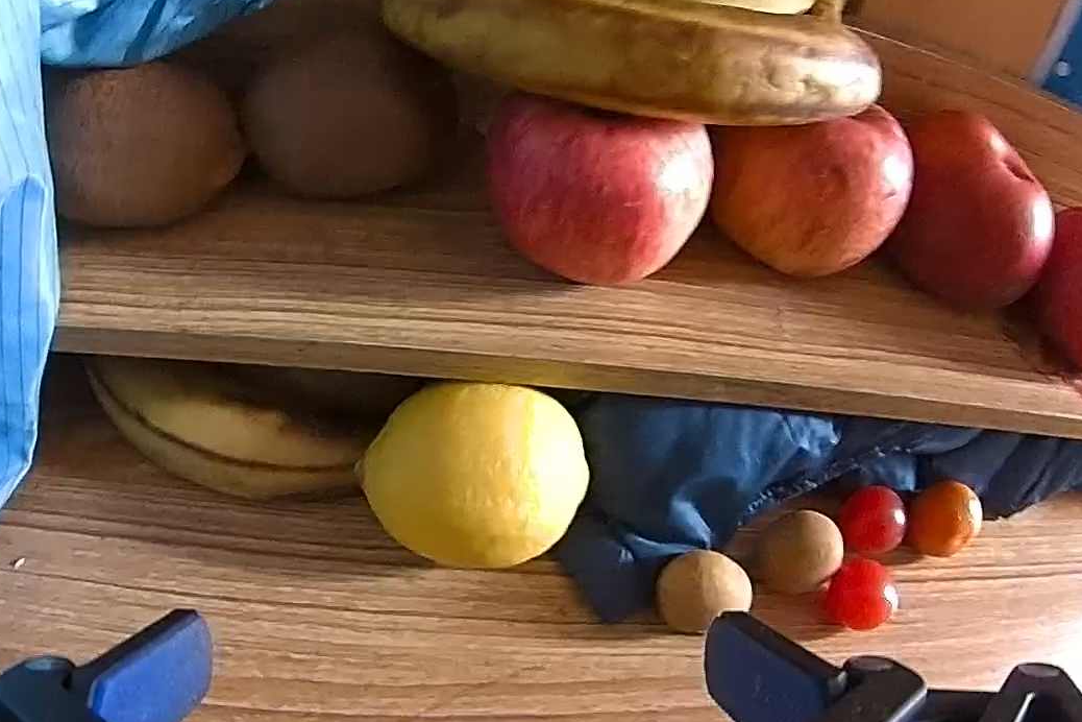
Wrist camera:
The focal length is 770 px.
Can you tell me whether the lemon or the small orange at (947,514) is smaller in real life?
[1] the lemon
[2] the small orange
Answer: [2] the small orange
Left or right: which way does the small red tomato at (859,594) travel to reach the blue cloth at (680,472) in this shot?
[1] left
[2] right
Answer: [1] left
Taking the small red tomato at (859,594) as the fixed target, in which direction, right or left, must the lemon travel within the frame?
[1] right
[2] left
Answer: [1] right
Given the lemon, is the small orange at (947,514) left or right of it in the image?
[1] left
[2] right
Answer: [2] right
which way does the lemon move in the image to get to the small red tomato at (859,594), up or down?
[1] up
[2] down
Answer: [2] down
